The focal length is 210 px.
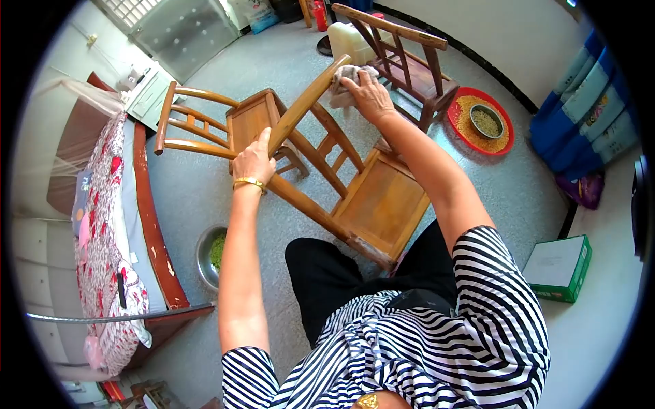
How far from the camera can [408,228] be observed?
605 millimetres

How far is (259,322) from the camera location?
0.830 ft

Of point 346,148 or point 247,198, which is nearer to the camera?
point 247,198

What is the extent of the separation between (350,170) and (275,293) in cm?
68.8

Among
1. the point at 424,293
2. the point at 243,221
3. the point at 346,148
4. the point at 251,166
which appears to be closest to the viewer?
the point at 243,221

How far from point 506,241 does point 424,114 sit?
2.374ft

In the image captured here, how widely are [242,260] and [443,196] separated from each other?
1.008 ft

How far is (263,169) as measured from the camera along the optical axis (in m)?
0.348

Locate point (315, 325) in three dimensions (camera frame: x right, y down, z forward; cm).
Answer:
(-3.7, 30.3, 47.9)

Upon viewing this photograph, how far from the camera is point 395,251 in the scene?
23.23 inches

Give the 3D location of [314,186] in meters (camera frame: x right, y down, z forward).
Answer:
(-0.070, -0.105, 0.987)

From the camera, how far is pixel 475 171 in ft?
2.798

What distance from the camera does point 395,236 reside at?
0.602m

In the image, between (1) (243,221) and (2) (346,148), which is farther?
(2) (346,148)

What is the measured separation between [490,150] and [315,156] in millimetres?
997

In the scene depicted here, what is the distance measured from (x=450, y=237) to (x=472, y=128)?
39.57 inches

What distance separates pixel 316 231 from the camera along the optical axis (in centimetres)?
94.3

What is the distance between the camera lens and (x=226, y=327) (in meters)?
0.226

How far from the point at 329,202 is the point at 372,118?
591 millimetres

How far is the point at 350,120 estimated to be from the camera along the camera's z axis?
103.6 centimetres

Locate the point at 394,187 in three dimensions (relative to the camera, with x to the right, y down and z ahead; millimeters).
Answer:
(203, -66, 630)

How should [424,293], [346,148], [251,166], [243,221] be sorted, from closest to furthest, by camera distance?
1. [243,221]
2. [251,166]
3. [424,293]
4. [346,148]
